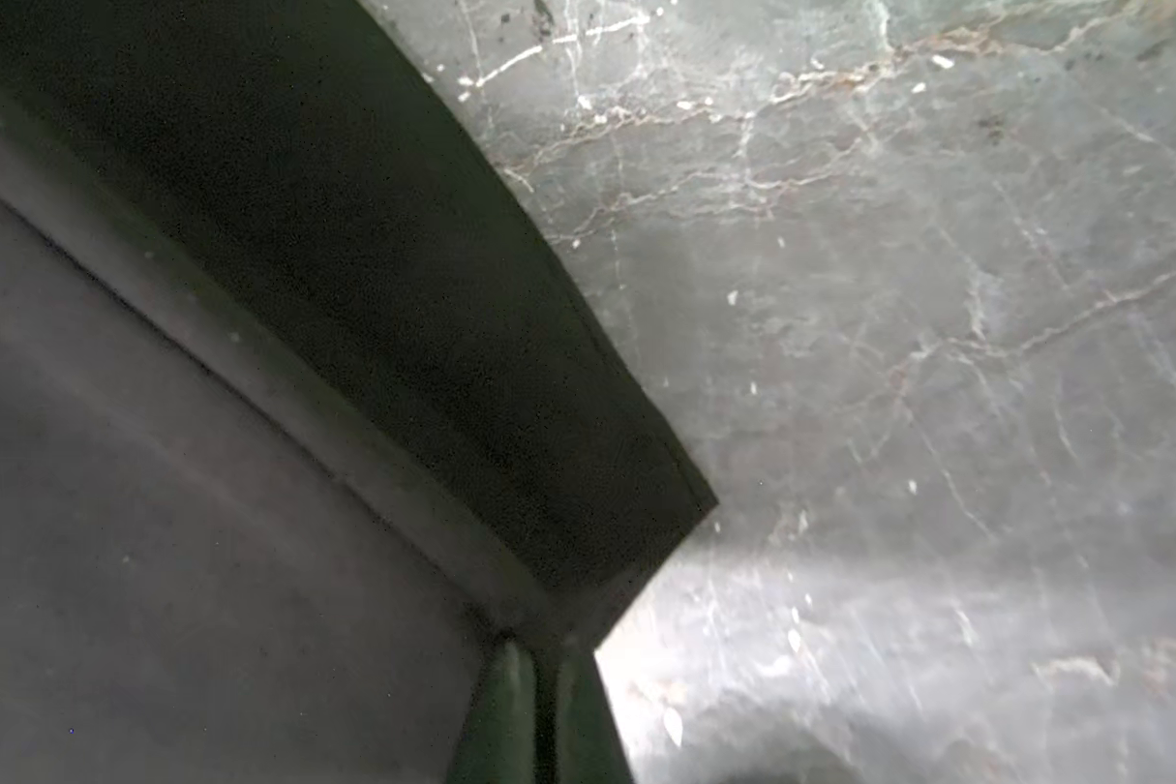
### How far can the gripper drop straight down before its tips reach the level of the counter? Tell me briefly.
I'd estimate 58 millimeters.

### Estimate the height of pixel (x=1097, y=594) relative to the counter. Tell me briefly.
Its height is 0 millimeters.

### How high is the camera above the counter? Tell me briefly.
It's 153 millimeters up.

